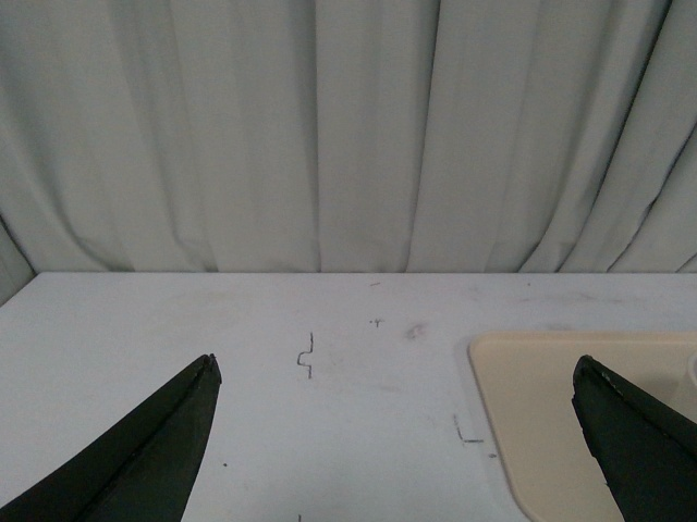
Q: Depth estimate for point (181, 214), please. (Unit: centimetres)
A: I'd say 55.5 cm.
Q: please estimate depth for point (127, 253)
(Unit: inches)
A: 23.5 in.
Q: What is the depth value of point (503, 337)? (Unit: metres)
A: Somewhere near 0.495 m.
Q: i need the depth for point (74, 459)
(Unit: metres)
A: Depth: 0.067 m.
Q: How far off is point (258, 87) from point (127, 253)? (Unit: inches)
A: Just about 12.0 in.
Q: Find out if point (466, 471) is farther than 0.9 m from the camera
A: no
